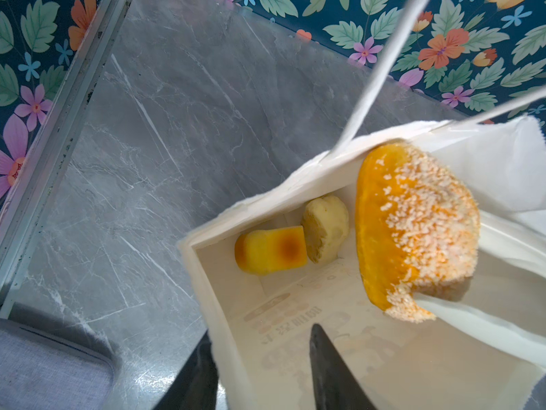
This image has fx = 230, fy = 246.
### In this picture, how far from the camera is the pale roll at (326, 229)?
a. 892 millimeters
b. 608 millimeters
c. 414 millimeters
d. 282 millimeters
d. 282 millimeters

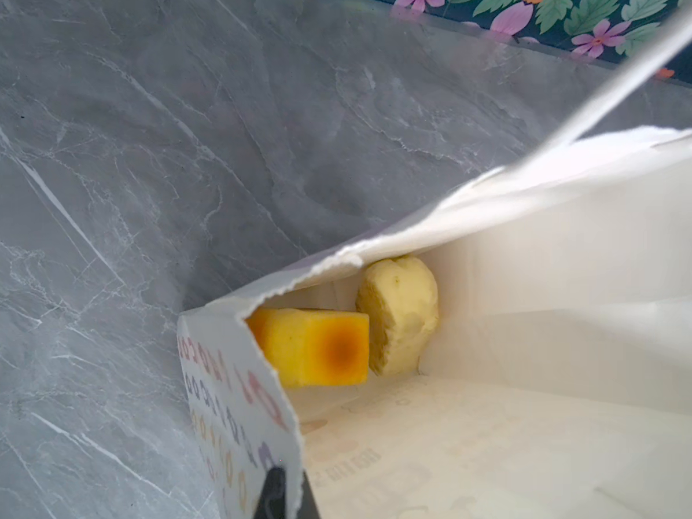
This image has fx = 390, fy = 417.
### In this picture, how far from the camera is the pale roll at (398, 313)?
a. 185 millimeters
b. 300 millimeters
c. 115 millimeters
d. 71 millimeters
b. 300 millimeters

